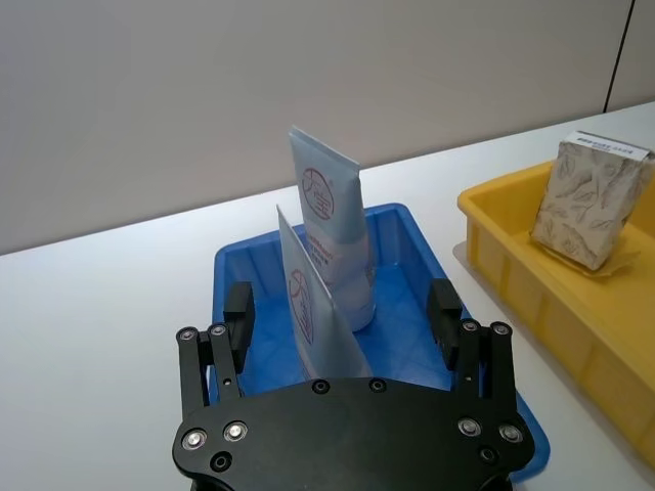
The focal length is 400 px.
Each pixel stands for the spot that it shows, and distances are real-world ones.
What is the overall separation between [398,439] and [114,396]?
0.326m

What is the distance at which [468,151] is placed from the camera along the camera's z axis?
57.1 cm

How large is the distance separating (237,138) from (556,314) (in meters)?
0.380

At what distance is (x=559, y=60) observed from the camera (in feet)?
1.739

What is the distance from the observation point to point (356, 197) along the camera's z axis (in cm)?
25.4

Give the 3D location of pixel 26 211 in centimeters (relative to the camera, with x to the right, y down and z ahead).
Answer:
(-35.2, -4.2, 46.7)

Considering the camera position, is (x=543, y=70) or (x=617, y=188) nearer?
(x=617, y=188)

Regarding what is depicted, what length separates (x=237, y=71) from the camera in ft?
1.435

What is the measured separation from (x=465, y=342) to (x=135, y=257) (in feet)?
1.440

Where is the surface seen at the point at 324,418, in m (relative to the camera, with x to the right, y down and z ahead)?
(0.000, 0.049, 0.113)

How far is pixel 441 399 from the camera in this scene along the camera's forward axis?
11.8cm

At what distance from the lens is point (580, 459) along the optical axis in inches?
10.27

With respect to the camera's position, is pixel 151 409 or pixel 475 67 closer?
pixel 151 409

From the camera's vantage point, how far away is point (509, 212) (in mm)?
390

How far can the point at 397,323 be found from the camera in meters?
0.360

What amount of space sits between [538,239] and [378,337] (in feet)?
0.606

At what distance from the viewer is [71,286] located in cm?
46.0

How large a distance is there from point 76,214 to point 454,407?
513mm

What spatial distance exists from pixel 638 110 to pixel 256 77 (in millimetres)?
563

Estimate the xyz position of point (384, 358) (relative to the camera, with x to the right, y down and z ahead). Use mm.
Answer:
(48, 93, 335)

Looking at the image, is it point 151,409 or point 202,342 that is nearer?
point 202,342

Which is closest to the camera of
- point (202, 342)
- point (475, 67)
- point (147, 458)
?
point (202, 342)

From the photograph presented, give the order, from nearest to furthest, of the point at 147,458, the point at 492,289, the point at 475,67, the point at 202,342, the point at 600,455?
the point at 202,342 → the point at 600,455 → the point at 147,458 → the point at 492,289 → the point at 475,67
